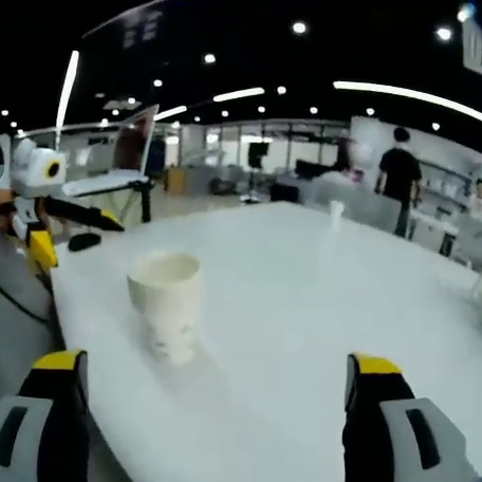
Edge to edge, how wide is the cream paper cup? I'd put it at 2.4 inches.
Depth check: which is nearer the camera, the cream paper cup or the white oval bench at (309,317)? The cream paper cup is nearer the lens.
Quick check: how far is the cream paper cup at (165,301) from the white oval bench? Around 9.2 inches.
